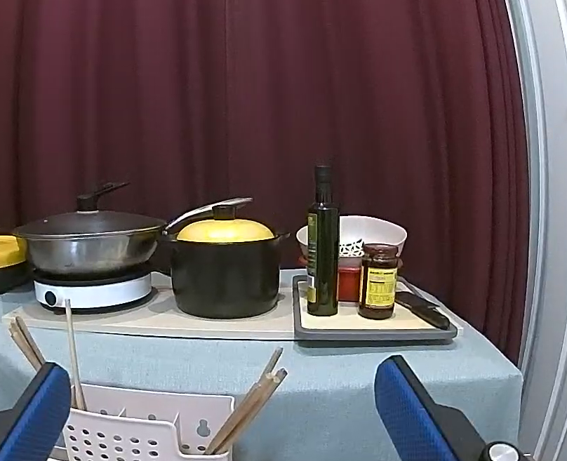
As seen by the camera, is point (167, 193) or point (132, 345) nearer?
point (132, 345)

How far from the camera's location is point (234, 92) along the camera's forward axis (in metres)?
1.077

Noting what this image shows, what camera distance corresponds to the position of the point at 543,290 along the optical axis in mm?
997

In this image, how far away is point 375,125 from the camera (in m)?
1.092

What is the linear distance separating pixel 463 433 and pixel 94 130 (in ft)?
4.102

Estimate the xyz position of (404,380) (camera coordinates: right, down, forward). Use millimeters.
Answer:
(33, 39, 106)

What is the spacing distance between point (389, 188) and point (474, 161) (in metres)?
0.246

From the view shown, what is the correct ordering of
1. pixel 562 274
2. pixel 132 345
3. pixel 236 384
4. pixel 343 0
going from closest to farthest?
pixel 236 384 → pixel 132 345 → pixel 562 274 → pixel 343 0

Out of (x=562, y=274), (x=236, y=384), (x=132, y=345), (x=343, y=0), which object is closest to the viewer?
(x=236, y=384)

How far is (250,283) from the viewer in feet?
2.581

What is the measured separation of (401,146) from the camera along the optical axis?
108.5 cm

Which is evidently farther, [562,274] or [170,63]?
[170,63]

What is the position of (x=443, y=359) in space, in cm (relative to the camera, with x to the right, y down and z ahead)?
(26.8, 20.6, 65.1)

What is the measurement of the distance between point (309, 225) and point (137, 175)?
1.974 feet

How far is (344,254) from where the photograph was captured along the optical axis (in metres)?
0.826

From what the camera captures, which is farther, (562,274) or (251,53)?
(251,53)

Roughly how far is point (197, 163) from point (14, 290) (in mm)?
600

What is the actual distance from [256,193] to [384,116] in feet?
1.296

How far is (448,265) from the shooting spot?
3.604 ft

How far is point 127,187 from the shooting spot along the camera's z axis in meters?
1.147

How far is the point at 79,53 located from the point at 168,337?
0.901 metres

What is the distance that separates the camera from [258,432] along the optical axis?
0.600 meters

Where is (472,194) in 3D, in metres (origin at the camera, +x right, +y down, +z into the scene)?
(0.459, -0.089, 0.966)
